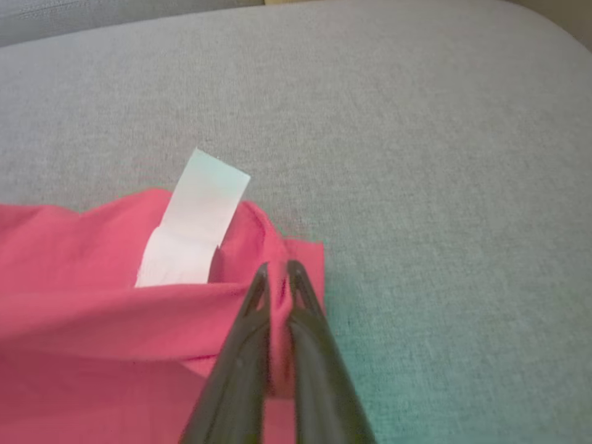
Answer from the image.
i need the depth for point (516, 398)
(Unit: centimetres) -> 13.0 centimeters
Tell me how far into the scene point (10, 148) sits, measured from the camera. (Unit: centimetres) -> 18.6 centimeters
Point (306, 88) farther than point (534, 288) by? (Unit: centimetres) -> 6.5 centimeters
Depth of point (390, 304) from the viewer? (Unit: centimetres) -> 14.6 centimeters
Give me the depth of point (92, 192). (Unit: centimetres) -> 16.8 centimeters
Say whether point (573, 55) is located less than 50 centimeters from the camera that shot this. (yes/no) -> yes
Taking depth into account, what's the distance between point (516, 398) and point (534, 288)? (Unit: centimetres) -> 5.4 centimeters
